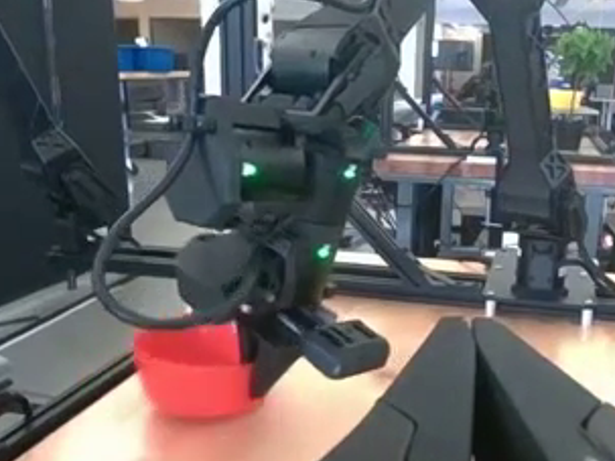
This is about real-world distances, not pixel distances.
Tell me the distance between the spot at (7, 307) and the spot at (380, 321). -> 232.3cm
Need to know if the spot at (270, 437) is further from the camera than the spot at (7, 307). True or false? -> False
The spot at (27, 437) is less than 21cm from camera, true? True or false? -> False
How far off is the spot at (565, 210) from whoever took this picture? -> 66.9cm
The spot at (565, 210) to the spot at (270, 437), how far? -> 39.3cm
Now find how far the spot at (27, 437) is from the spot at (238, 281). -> 19.5cm
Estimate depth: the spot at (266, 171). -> 41.8cm
